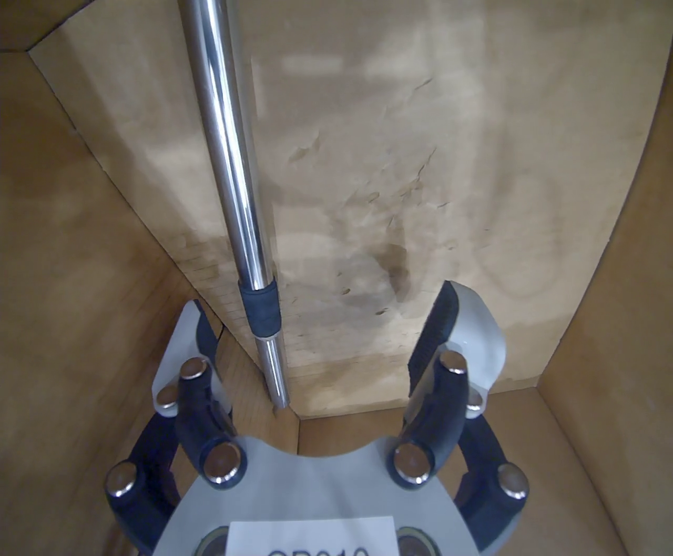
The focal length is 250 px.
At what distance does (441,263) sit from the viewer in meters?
0.164

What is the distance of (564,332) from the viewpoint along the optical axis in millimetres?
215

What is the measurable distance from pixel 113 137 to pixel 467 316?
174 mm

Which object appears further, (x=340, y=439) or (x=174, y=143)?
(x=340, y=439)

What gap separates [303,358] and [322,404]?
0.261 ft

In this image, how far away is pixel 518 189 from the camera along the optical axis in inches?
5.34

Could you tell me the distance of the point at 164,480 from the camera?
0.246 feet

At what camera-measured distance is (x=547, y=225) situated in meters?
0.150

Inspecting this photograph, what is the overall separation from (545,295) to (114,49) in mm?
286

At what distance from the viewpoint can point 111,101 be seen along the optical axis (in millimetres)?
105

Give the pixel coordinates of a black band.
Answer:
(262,309)

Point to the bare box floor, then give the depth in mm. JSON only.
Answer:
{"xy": [447, 158], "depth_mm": 125}

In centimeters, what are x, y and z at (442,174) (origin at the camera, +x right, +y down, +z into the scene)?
(5.7, -5.1, 13.0)

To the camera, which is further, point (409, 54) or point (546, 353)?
point (546, 353)

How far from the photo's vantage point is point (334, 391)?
24.9 cm

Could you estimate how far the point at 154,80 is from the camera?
101 millimetres

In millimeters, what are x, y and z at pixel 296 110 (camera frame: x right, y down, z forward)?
(-16, -71, 110)

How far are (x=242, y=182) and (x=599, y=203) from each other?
0.202 meters
